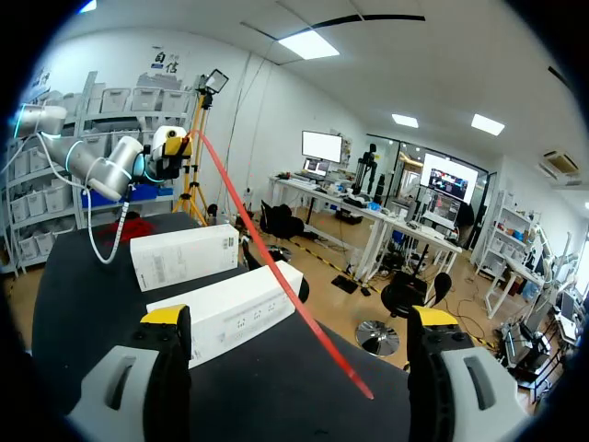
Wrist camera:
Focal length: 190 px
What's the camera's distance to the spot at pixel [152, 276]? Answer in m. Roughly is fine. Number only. 0.33
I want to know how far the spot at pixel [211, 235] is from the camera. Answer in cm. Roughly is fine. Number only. 43
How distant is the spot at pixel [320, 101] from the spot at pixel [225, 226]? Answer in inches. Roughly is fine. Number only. 158
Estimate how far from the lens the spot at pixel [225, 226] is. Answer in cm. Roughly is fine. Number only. 49
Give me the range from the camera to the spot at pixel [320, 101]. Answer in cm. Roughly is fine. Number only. 348
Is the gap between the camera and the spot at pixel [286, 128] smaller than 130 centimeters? nope
